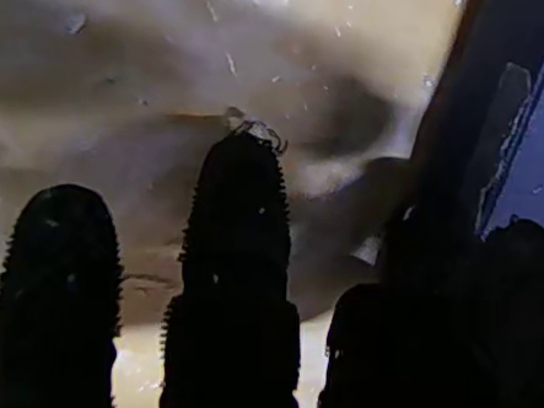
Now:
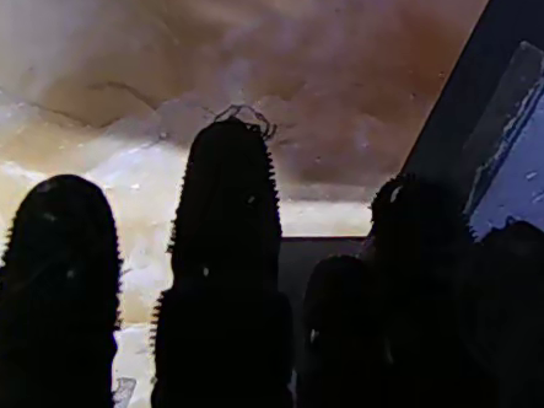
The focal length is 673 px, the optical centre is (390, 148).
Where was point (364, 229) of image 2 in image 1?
hidden
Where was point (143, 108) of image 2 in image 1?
hidden
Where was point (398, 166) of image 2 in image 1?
hidden
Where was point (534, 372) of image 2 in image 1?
on the gripper
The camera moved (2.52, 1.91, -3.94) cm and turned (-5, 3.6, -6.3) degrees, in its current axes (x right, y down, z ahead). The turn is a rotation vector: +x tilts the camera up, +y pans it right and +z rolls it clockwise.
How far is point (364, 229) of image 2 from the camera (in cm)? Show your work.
Same point in image 1: hidden, so can't triangulate
Depth ≈ 28.5 cm
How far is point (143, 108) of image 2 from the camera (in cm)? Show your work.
Same point in image 1: hidden, so can't triangulate
Depth ≈ 20.0 cm
